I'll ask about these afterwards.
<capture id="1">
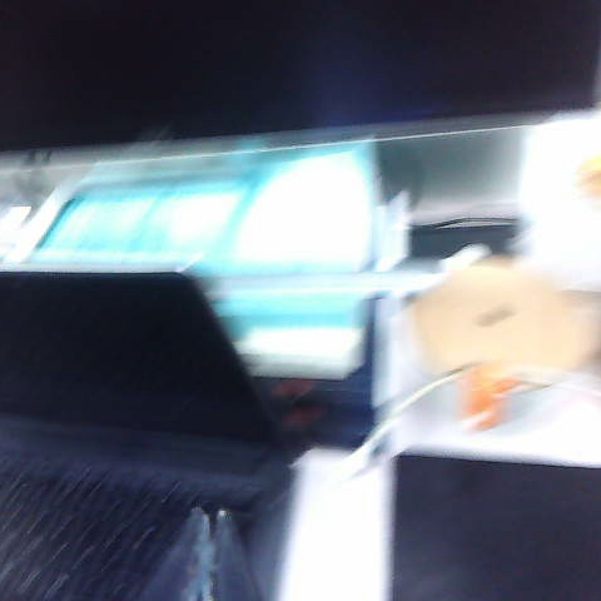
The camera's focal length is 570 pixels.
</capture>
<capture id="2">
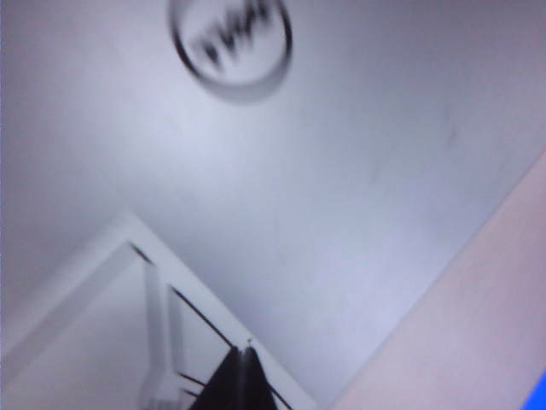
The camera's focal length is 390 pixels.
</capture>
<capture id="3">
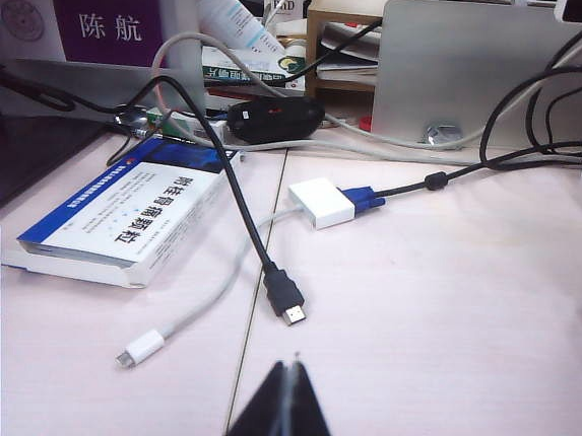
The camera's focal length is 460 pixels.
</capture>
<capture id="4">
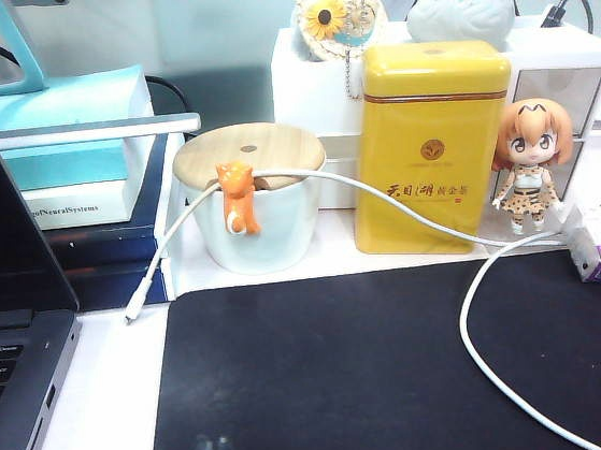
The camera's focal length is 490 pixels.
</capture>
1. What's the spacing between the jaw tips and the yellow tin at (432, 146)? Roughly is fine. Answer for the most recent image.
Something like 273 millimeters.
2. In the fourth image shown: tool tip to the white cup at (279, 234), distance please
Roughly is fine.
Around 245 millimeters to the white cup at (279, 234).
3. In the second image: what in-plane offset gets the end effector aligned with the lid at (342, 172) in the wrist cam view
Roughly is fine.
The offset is 30 millimeters right and 24 millimeters up.
